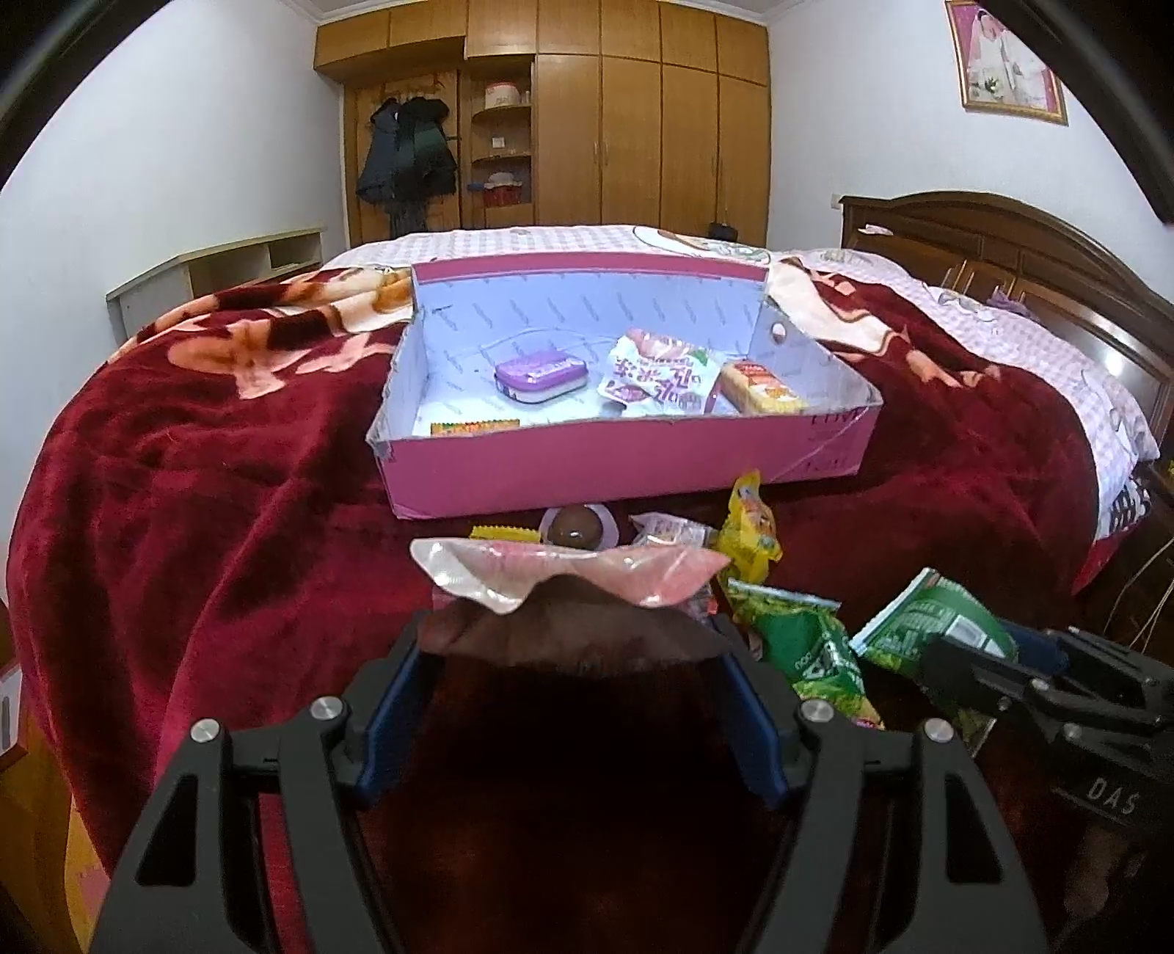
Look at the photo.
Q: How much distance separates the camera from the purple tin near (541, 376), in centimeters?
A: Roughly 28.3 cm.
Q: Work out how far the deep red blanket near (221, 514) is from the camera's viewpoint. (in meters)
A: Its depth is about 0.184 m.
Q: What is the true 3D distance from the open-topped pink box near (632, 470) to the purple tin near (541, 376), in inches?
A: Just about 4.3 in.
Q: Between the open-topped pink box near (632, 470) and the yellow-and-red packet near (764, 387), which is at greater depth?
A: Probably the yellow-and-red packet.
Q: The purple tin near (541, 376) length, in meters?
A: About 0.061 m, I think.
